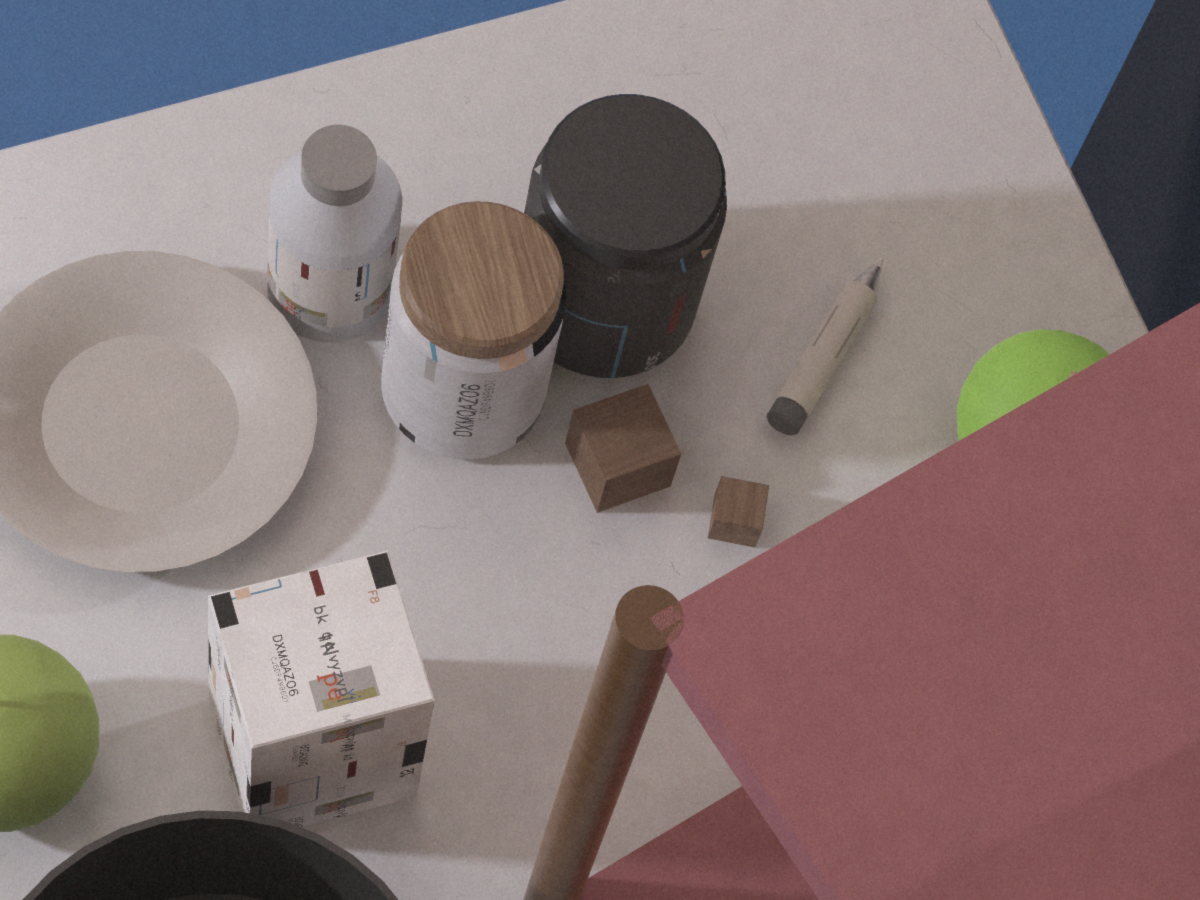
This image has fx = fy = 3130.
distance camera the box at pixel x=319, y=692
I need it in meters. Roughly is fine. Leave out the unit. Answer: 1.1
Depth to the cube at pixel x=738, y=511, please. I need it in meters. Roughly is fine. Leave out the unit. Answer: 1.3
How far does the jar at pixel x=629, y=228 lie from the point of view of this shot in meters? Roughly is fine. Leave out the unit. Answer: 1.2
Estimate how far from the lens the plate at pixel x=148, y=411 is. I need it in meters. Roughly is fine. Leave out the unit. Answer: 1.3
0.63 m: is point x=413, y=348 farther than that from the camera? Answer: Yes
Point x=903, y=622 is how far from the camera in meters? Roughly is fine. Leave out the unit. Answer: 1.0
